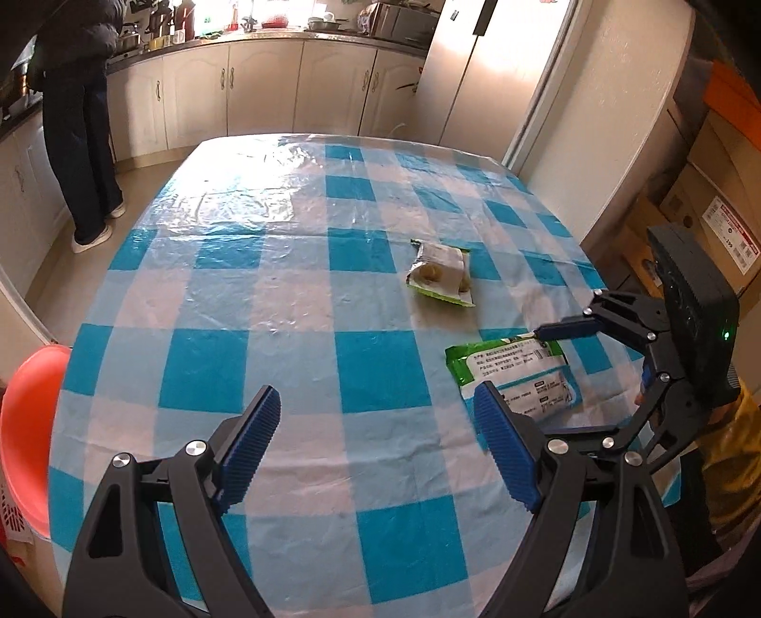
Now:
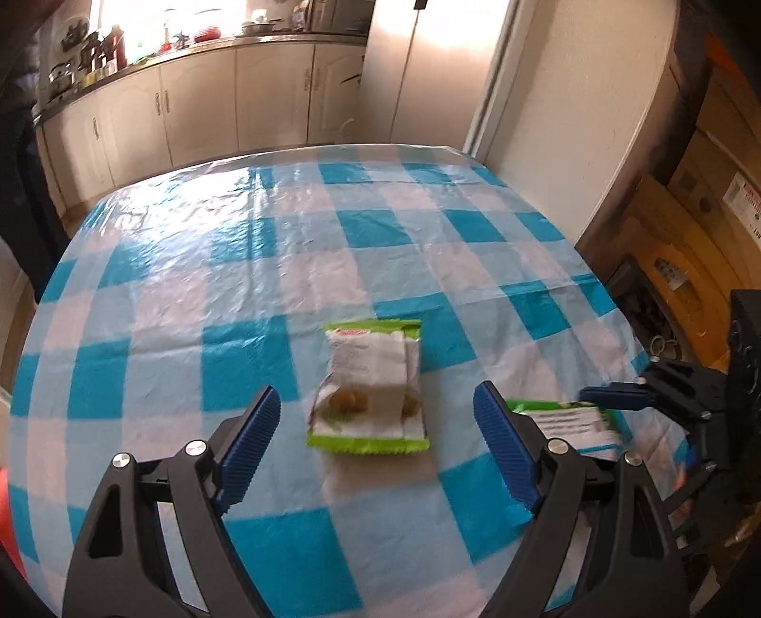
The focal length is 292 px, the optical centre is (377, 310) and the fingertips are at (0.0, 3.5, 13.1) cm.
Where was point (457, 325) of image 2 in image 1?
[490, 260]
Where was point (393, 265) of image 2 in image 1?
[451, 222]
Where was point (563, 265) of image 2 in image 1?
[567, 252]
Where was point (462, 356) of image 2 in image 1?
[492, 276]
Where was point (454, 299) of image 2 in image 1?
[489, 247]
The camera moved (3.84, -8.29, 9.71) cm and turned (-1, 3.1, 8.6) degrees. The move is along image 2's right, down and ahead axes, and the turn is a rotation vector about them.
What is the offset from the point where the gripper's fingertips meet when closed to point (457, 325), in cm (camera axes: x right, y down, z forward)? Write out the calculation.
Match in image 1: (490, 260)
Lens distortion: too large to triangulate
Depth by eye ~ 19.3 cm
Right of the camera ~ 5.5 cm
Down from the camera ~ 1.0 cm
From the fingertips = (right, down, depth) - fingertips = (5.5, 1.0, 19.3) - (0.0, 3.5, 13.1) = (5.5, -2.5, 6.2) cm
If I closed now, would that point be between the fingertips? no
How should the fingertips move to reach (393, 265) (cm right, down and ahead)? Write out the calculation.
Match in image 1: (451, 222)
Lens distortion: too large to triangulate
Depth by eye ~ 22.0 cm
Right of the camera = (x - centre x) * depth / focal length = (393 - 377) * 22.0 / 292 = 1.2 cm
Down from the camera = (y - centre y) * depth / focal length = (265 - 310) * 22.0 / 292 = -3.4 cm
From the fingertips = (right, down, depth) - fingertips = (1.2, -3.4, 22.0) - (0.0, 3.5, 13.1) = (1.2, -6.9, 8.9) cm
If I closed now, would that point be between the fingertips? no
